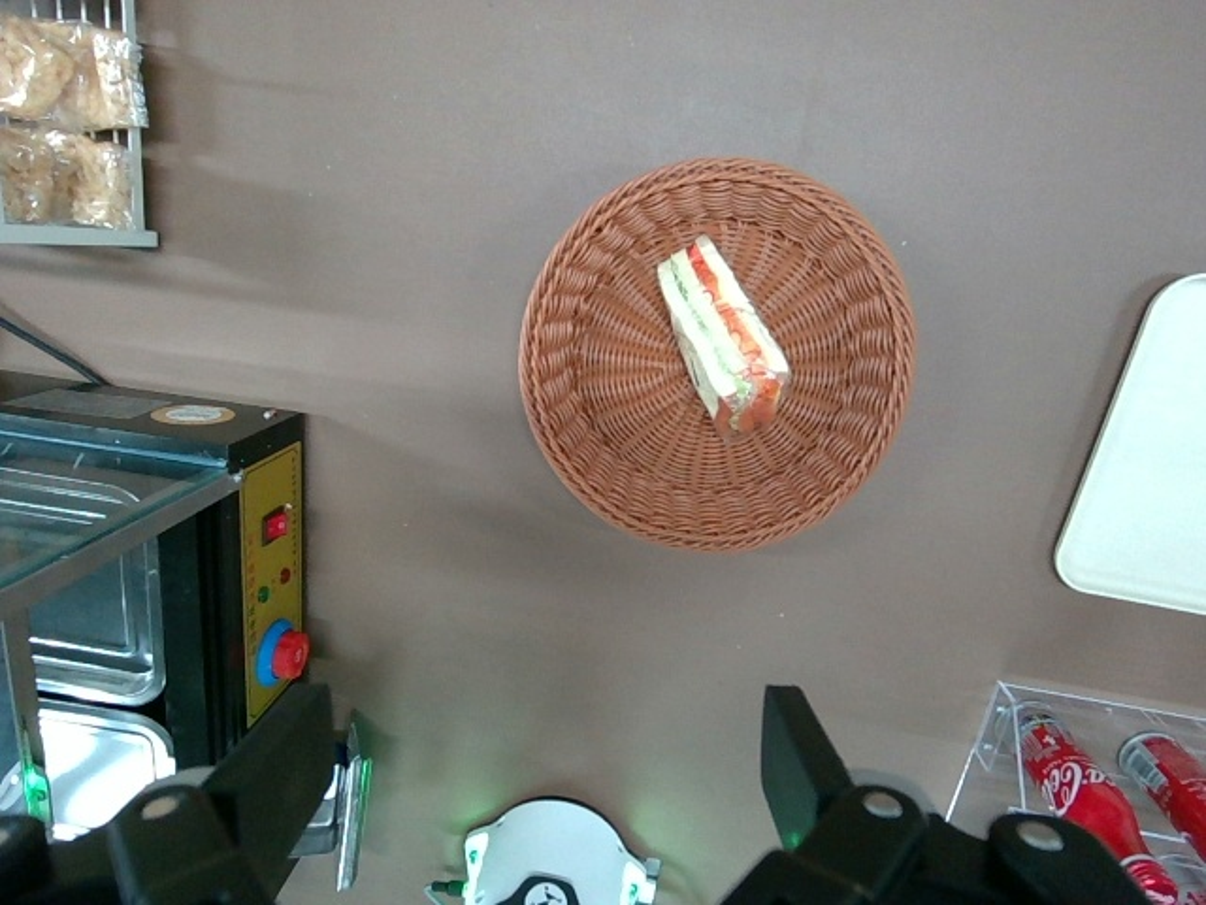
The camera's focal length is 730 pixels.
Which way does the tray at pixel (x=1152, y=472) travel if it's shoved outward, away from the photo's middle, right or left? right
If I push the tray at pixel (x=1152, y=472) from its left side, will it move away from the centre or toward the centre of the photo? away from the centre
